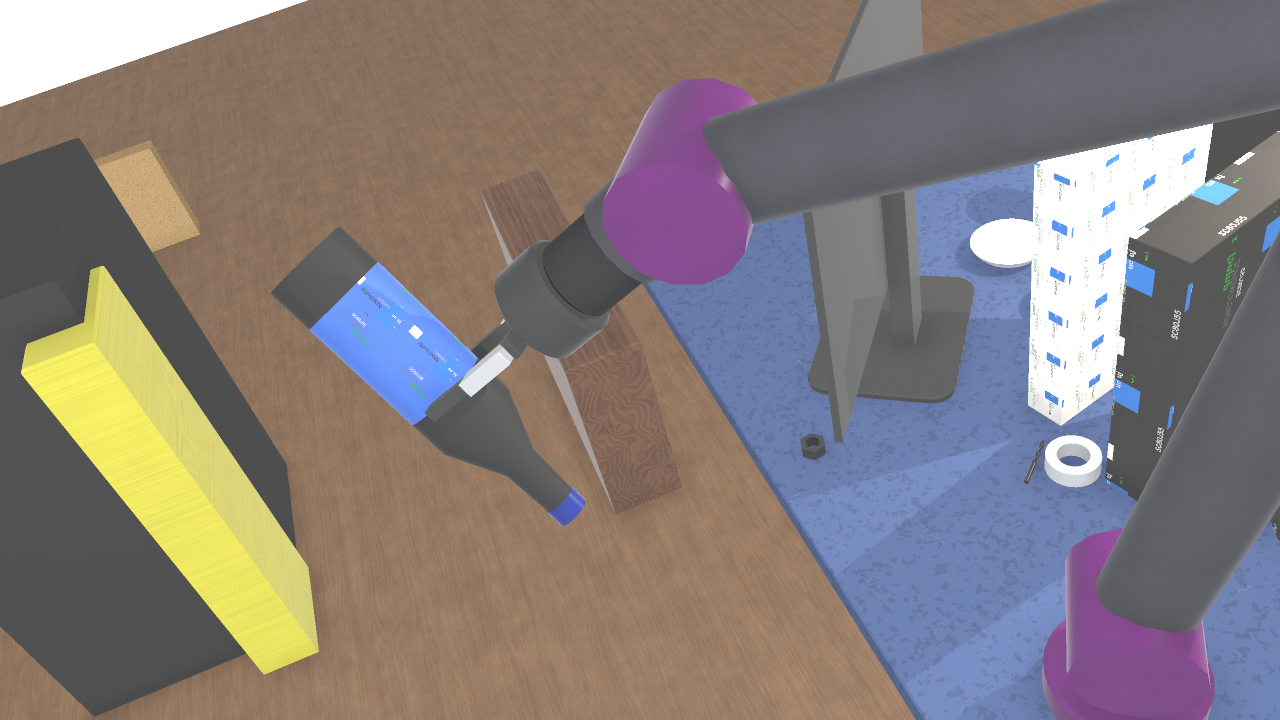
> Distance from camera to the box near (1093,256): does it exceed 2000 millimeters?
No.
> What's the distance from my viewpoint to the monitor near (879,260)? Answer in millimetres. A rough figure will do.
1175 millimeters, roughly.
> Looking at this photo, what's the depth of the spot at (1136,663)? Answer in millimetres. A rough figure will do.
Estimated at 806 millimeters.
